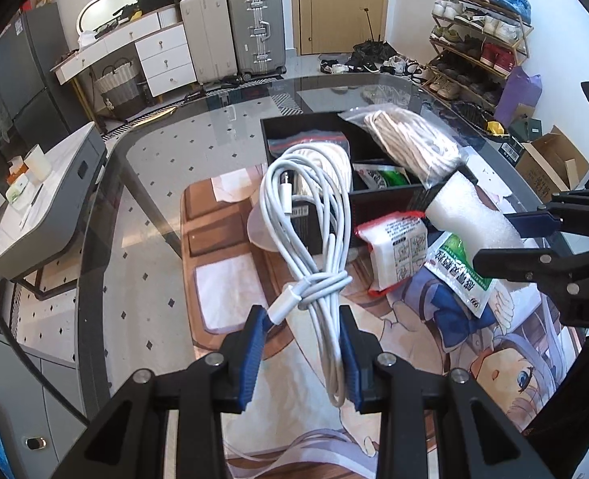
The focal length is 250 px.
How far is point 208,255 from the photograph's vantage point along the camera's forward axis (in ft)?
0.742

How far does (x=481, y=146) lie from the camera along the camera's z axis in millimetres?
344

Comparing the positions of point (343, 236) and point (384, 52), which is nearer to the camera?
point (343, 236)

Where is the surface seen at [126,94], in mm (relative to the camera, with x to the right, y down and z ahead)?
(-1241, -1076, 1275)

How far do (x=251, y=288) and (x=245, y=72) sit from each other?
5.842ft

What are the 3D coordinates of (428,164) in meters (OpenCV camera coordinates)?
(0.102, -0.058, 0.165)

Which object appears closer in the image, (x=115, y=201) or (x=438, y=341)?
(x=438, y=341)

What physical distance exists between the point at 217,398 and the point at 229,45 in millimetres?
1845

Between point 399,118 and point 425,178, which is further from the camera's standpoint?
point 399,118

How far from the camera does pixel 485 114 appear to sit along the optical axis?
727mm

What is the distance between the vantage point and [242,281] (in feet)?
0.689

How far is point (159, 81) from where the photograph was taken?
1.284 m

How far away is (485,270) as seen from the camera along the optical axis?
0.379 ft

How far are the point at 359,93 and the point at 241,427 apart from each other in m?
0.613

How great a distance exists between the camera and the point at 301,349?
0.579 ft

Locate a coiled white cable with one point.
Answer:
(312, 238)

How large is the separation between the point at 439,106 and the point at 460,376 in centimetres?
56.4

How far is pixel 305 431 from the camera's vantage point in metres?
0.140
